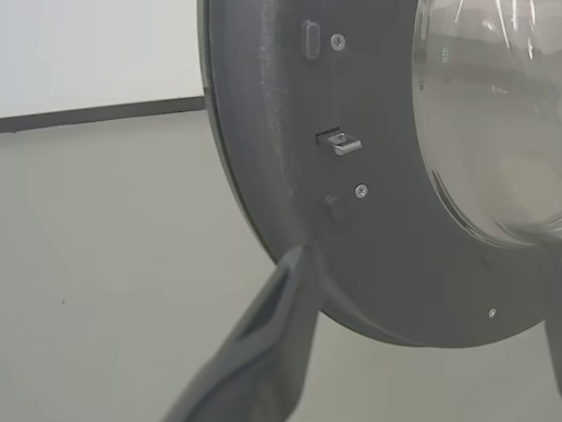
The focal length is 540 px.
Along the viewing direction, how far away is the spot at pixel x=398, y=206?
About 11 in

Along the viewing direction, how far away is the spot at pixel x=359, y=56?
About 10 in

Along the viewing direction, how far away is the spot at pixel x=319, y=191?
About 10 in

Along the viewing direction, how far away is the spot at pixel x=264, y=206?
About 11 in

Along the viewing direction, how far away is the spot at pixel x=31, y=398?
About 32 in

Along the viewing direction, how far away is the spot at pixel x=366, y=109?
About 10 in

